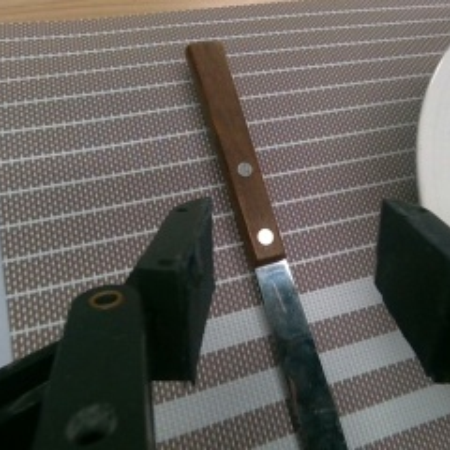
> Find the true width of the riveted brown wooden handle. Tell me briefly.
Something like 1.3 cm.
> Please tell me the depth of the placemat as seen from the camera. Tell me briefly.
About 16.5 cm.
